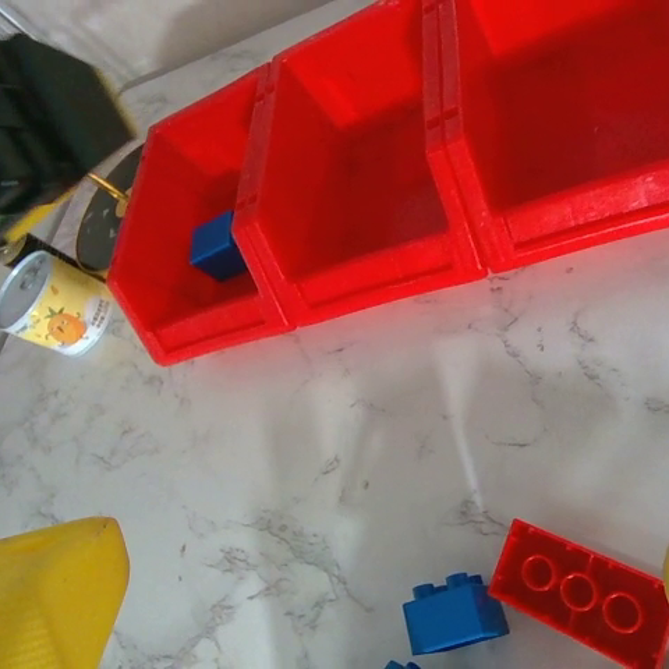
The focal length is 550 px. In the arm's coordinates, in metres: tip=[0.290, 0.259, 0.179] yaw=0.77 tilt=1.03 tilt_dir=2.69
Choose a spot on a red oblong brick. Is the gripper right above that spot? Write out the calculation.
Red oblong brick: at (581, 606)
Going straight down, the gripper lands at: (592, 600)
Error right in the image ~ -0.004 m
Error up in the image ~ -0.002 m
Image right, in the arm's axes = (cos(yaw), sin(yaw)) = (cos(0.77), sin(0.77)) = (0.718, 0.696)
Image up, in the arm's axes = (-sin(yaw), cos(yaw)) = (-0.696, 0.718)
Move = error right * image right + error up * image up = -0.004 * (0.718, 0.696) + (-0.002) * (-0.696, 0.718) = (-0.001, -0.004) m
New position = tip + move = (0.290, 0.259) + (-0.001, -0.004) = (0.289, 0.255) m
Length of the move = sqrt((-0.001)**2 + (-0.004)**2) = 0.004 m
Lined up (within 0.02 m)? 0.004 < 0.02, so yes
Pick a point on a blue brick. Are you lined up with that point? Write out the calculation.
Blue brick: at (456, 616)
Going straight down, the gripper lands at: (592, 600)
Error right in the image ~ -0.049 m
Error up in the image ~ -0.005 m
Image right, in the arm's axes = (cos(yaw), sin(yaw)) = (cos(0.77), sin(0.77)) = (0.718, 0.696)
Image up, in the arm's axes = (-sin(yaw), cos(yaw)) = (-0.696, 0.718)
Move = error right * image right + error up * image up = -0.049 * (0.718, 0.696) + (-0.005) * (-0.696, 0.718) = (-0.032, -0.038) m
New position = tip + move = (0.290, 0.259) + (-0.032, -0.038) = (0.258, 0.221) m
Length of the move = sqrt((-0.032)**2 + (-0.038)**2) = 0.050 m
Lined up (within 0.02 m)? 0.050 >= 0.02, so no
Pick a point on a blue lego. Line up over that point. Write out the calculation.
Blue lego: at (215, 244)
Going straight down, the gripper lands at: (592, 600)
Error right in the image ~ -0.214 m
Error up in the image ~ 0.231 m
Image right, in the arm's axes = (cos(yaw), sin(yaw)) = (cos(0.77), sin(0.77)) = (0.718, 0.696)
Image up, in the arm's axes = (-sin(yaw), cos(yaw)) = (-0.696, 0.718)
Move = error right * image right + error up * image up = -0.214 * (0.718, 0.696) + 0.231 * (-0.696, 0.718) = (-0.314, 0.017) m
New position = tip + move = (0.290, 0.259) + (-0.314, 0.017) = (-0.024, 0.276) m
Length of the move = sqrt((-0.314)**2 + 0.017**2) = 0.314 m
Lined up before the move (within 0.02 m)? 0.314 >= 0.02, so no
